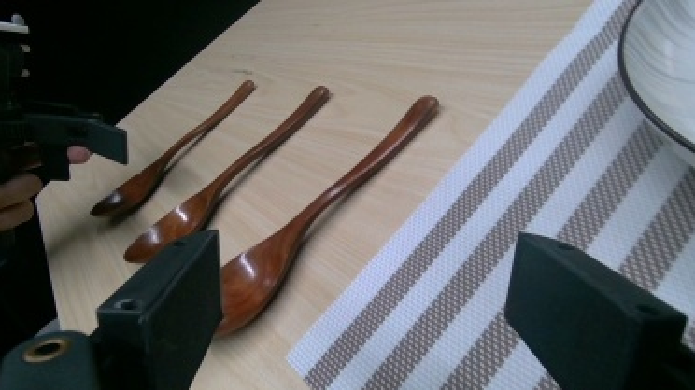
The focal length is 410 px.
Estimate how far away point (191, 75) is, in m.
0.52
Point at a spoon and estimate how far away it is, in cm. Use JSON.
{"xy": [184, 219], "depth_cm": 26.4}
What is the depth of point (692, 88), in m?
0.15
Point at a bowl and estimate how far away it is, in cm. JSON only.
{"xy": [669, 40], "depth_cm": 15.8}
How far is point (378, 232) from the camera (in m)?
0.19
